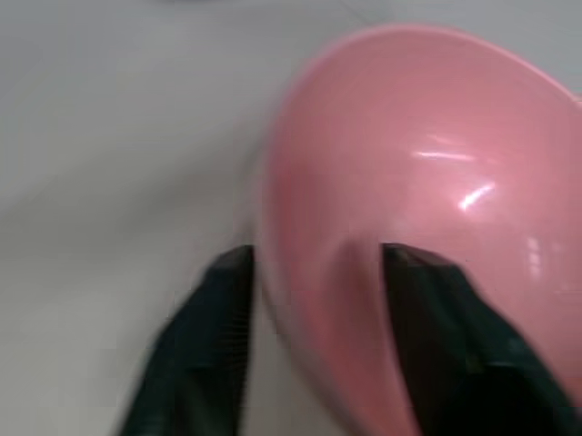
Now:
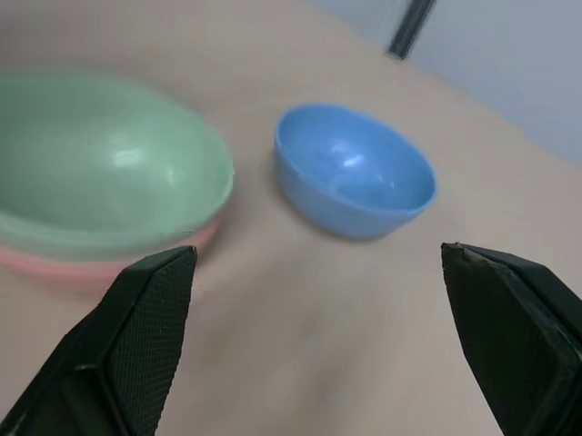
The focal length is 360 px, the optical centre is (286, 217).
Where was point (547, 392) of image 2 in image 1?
on the gripper
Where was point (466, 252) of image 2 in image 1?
on the gripper
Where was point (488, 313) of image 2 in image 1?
on the gripper
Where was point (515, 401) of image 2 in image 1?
on the gripper
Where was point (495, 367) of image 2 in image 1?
on the gripper
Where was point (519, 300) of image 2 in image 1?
on the gripper
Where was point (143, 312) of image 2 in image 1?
on the gripper
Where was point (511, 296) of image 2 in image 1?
on the gripper
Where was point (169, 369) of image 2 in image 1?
on the gripper
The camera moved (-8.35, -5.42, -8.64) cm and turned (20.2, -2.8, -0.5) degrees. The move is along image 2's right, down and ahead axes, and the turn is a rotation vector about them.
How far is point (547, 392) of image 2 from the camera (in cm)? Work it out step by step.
Same point in image 1: it moves with the camera, so can't triangulate
Depth by eye: about 5.9 cm
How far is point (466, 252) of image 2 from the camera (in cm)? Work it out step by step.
Same point in image 1: it moves with the camera, so can't triangulate
Depth by eye: about 8.9 cm
